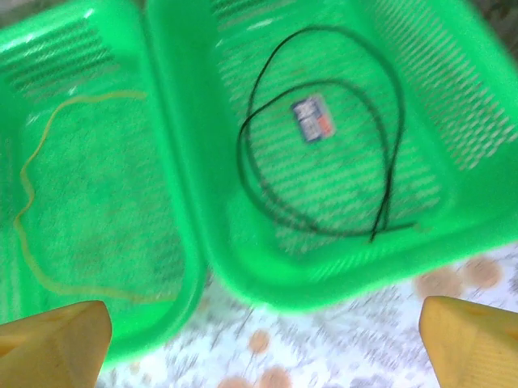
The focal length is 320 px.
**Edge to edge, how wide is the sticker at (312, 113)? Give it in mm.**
Roughly 34 millimeters.

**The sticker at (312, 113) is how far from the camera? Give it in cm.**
35.6 centimeters or so.

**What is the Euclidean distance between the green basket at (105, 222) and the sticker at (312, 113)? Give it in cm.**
26.8 centimeters or so.

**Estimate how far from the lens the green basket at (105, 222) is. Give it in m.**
Approximately 0.364 meters.

